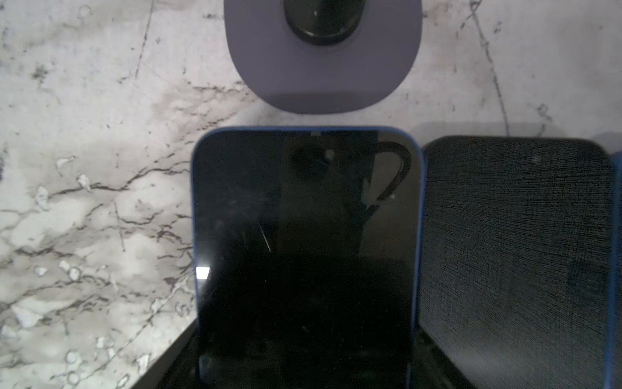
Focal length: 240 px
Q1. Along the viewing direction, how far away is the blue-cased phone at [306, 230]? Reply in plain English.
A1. Measured from the camera, the blue-cased phone at [306, 230] is 7.4 cm away.

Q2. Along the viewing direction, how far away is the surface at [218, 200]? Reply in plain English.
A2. Measured from the camera, the surface at [218, 200] is 7.3 cm away.

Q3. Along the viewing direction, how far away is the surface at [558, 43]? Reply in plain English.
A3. Measured from the camera, the surface at [558, 43] is 10.6 cm away.

